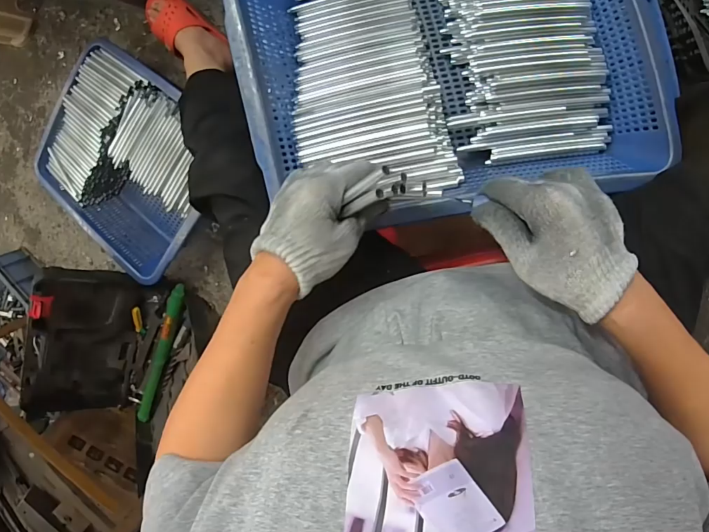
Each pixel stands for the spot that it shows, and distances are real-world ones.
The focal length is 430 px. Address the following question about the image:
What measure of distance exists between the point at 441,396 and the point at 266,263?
0.173 meters

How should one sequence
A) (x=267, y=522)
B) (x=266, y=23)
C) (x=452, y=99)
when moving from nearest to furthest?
(x=267, y=522)
(x=266, y=23)
(x=452, y=99)

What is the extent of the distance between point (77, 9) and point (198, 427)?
42.74 inches

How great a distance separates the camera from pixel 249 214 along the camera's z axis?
440mm

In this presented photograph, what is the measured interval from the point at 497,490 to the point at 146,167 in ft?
2.607

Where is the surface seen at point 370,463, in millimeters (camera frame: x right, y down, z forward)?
(9, 100, 204)

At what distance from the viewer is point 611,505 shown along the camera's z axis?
0.484 feet

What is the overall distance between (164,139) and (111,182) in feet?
0.726

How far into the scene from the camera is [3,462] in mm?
572

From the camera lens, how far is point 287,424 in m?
0.241

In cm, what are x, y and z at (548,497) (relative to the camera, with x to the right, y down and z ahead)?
(9.0, 10.1, 16.0)

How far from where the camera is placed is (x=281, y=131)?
1.447 feet

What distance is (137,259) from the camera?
793 millimetres

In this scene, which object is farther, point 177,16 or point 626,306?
point 177,16

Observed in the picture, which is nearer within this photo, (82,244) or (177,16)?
(177,16)

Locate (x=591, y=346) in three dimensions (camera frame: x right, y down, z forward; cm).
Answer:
(18.5, 5.6, 29.5)

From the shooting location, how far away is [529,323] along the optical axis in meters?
0.302

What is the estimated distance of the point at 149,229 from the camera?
840 mm

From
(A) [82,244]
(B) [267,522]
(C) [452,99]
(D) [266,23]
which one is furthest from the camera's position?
(A) [82,244]

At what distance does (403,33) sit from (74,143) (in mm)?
700

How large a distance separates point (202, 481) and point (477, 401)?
0.660ft

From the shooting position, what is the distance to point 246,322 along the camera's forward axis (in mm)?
322
